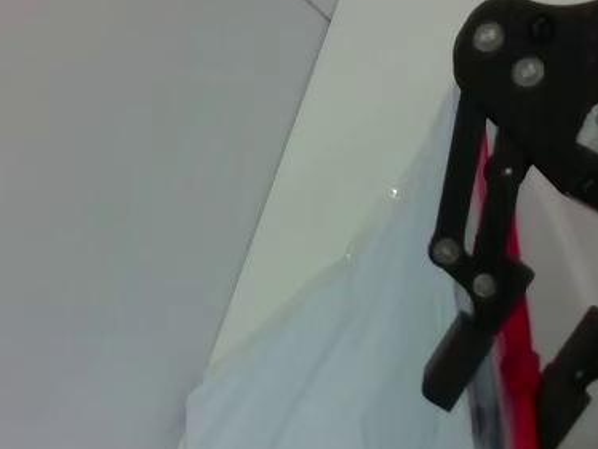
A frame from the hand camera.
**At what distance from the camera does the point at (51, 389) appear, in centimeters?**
44.4 centimeters.

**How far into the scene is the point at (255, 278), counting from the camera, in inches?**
It's 21.8 inches away.

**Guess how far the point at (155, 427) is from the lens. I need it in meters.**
Around 0.489 meters.

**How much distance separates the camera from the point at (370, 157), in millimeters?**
About 546 millimeters.

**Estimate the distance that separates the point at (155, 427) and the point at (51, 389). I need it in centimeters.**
roughly 6.7 centimeters

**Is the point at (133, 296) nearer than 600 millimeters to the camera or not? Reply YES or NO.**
YES

